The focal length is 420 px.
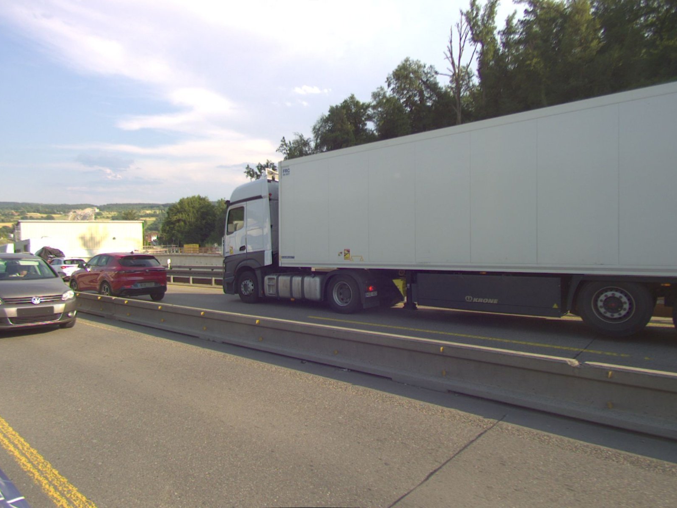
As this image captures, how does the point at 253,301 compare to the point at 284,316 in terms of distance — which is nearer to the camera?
the point at 284,316

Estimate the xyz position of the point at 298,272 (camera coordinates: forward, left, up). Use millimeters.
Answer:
(12335, 1178, -540)

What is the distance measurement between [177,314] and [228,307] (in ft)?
12.2

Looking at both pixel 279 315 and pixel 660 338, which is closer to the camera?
pixel 660 338

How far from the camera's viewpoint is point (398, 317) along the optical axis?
969 cm

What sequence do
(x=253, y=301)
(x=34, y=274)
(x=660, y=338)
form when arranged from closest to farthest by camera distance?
(x=660, y=338) → (x=34, y=274) → (x=253, y=301)

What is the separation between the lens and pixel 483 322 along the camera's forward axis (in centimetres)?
874

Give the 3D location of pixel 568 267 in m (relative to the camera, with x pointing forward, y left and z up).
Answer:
(7.49, -3.95, -0.22)

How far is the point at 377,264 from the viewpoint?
9.78 m

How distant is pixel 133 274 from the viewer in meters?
12.0

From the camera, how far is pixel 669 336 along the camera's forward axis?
23.7 ft

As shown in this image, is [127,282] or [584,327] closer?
[584,327]

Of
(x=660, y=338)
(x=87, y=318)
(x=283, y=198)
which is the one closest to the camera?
(x=660, y=338)

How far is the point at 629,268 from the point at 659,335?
1327mm

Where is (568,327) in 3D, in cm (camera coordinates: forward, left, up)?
(811, -427, -133)

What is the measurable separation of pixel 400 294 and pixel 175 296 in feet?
29.0

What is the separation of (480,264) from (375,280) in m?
2.71

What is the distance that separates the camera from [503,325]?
8.46m

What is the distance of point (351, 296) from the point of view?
1051cm

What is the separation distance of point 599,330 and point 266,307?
26.0ft

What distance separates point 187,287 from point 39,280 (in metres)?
10.9

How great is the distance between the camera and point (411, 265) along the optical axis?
9252mm

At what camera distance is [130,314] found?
30.0 feet
